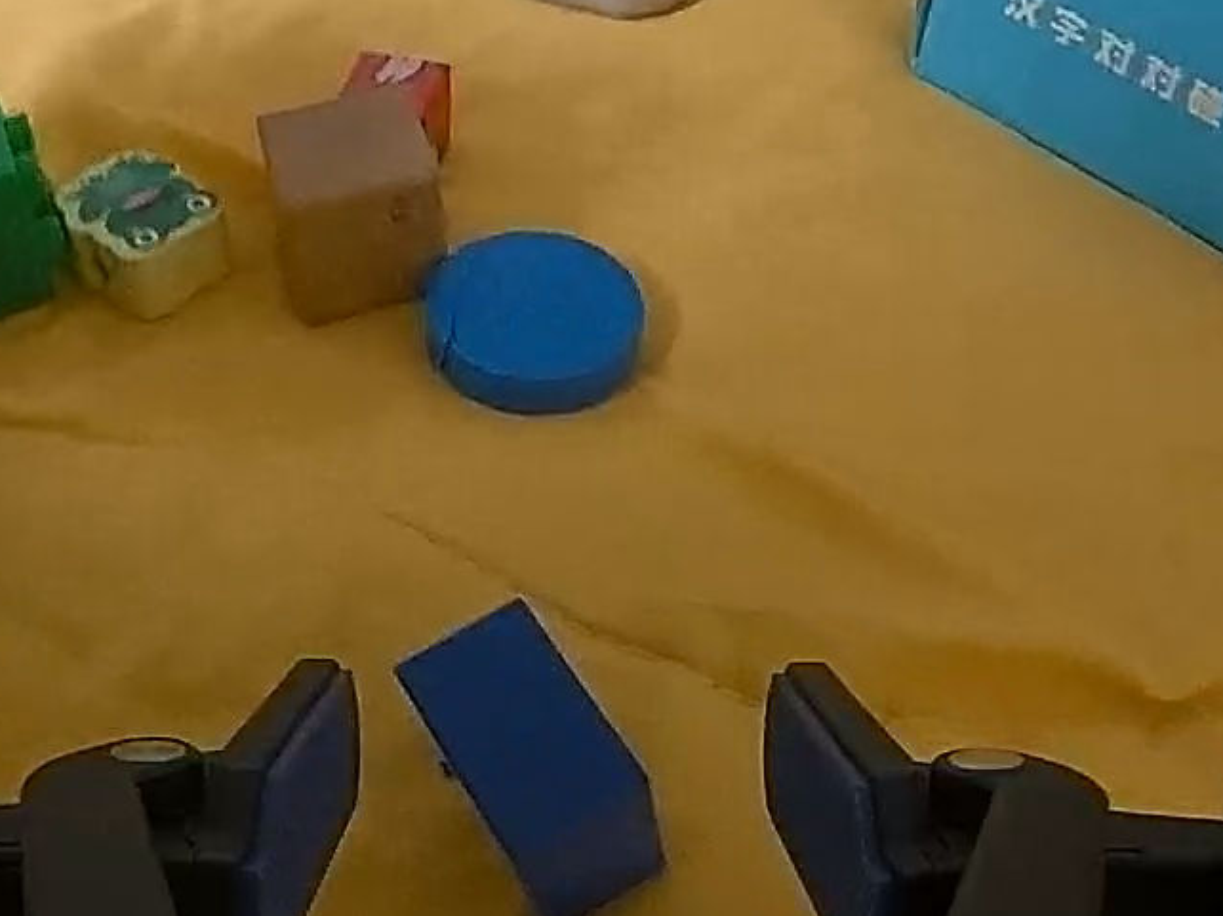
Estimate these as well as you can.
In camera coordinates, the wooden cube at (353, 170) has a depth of 24.5 centimeters.
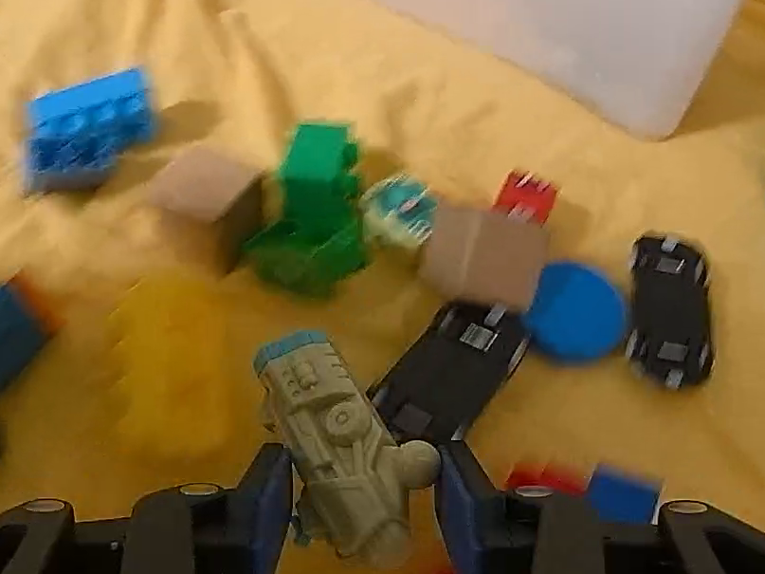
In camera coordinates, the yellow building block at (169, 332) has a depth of 19.5 centimeters.
